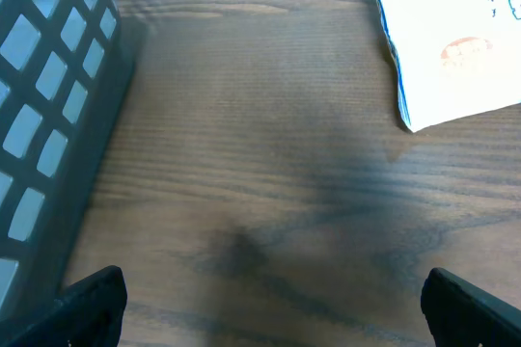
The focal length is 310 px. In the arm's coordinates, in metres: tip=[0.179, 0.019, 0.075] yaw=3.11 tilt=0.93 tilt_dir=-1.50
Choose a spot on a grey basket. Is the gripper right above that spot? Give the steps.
Grey basket: pixel (47, 63)
Spot straight below the gripper: (290, 305)
Offset right in the image ~ -0.119 m
Offset up in the image ~ 0.110 m
Image right, in the arm's axes = (cos(yaw), sin(yaw)) = (cos(3.11), sin(3.11)) = (-1.000, 0.032)
Image up, in the arm's axes = (-sin(yaw), cos(yaw)) = (-0.032, -1.000)
Move = offset right * image right + offset up * image up = -0.119 * (-1.000, 0.032) + 0.110 * (-0.032, -1.000) = (0.115, -0.114) m
New position = tip + move = (0.179, 0.019) + (0.115, -0.114) = (0.294, -0.095) m
Distance to move = sqrt(0.115**2 + (-0.114)**2) = 0.162 m
Lined up (within 0.02 m)? 0.162 >= 0.02, so no
